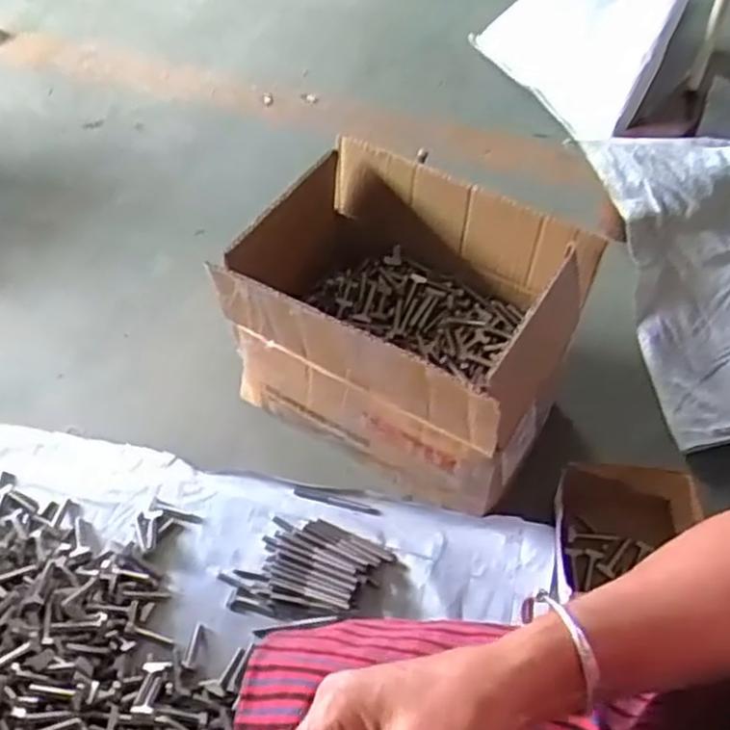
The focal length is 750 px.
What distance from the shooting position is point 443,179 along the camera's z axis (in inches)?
32.05

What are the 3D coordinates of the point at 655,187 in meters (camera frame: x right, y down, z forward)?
(0.407, -0.249, 1.046)

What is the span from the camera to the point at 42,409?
40.16 inches

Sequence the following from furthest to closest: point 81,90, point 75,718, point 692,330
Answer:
point 81,90
point 692,330
point 75,718

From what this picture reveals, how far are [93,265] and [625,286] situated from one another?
0.81 meters

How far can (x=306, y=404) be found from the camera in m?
0.87

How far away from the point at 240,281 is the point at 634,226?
0.55 m

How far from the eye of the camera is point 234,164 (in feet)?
4.24

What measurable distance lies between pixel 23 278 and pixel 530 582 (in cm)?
82.3

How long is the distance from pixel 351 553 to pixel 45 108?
104.8 cm

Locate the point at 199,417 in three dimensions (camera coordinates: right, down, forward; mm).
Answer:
(-235, 75, 1063)

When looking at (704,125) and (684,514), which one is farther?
(704,125)

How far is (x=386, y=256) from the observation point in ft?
3.16

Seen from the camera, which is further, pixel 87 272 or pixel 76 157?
pixel 76 157

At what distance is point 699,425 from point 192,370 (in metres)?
0.68

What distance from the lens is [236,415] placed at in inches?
41.72

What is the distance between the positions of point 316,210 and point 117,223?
0.39 metres

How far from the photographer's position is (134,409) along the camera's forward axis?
1052 millimetres

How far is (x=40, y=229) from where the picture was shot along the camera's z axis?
1.17m

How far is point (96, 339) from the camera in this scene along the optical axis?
3.434ft

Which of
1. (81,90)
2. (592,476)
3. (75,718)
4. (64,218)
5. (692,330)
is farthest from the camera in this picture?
(81,90)

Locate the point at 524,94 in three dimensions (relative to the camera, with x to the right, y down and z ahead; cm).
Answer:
(29.5, -49.9, 137.9)

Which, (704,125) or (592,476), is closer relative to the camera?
(592,476)
